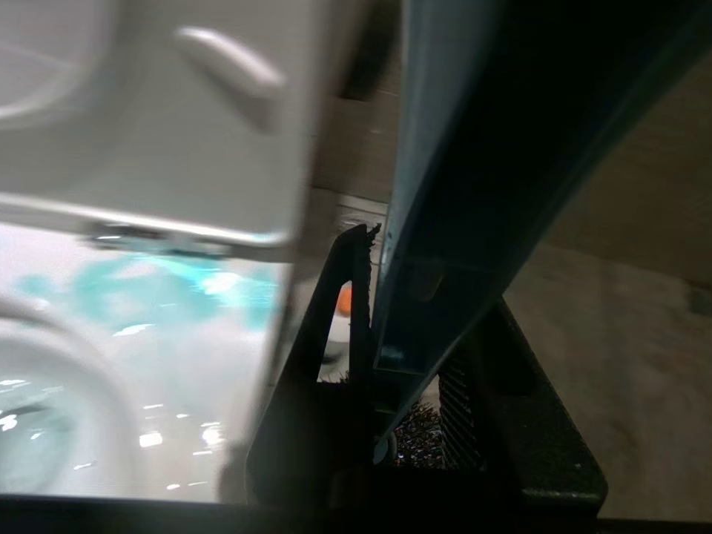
| relative depth the spot at pixel <601, 324> wrt the spot at pixel <157, 341> | 59 cm |
| 3D distance between the spot at pixel <157, 341> and the spot at pixel <614, 358> | 86 cm |
| closer: the spot at pixel <142, 307> or the spot at pixel <670, 267> | the spot at pixel <142, 307> |
| the spot at pixel <614, 358> vs the spot at pixel <90, 371> farther | the spot at pixel <614, 358> |
| distance from camera to the spot at pixel <233, 274> | 38 cm |
